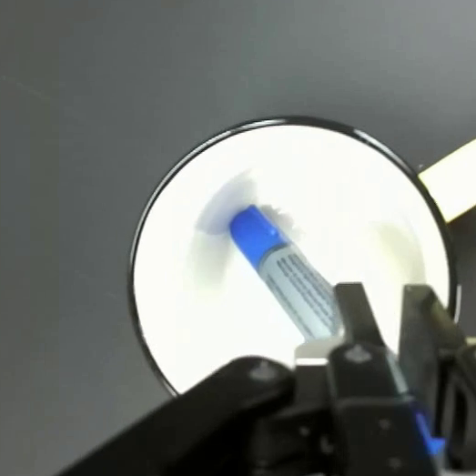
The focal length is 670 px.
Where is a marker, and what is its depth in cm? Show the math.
Location: (292, 280)
Endpoints: (268, 287), (306, 259)
Size in pixels = sqrt((306 - 268)^2 + (287 - 259)^2) = 47 px
True size: about 1.6 cm
Depth = focal length * true size / size in pixels = 670 * 1.6 / 47 = 22.8 cm
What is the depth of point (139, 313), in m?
0.198
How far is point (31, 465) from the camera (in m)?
0.301
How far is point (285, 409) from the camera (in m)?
0.118
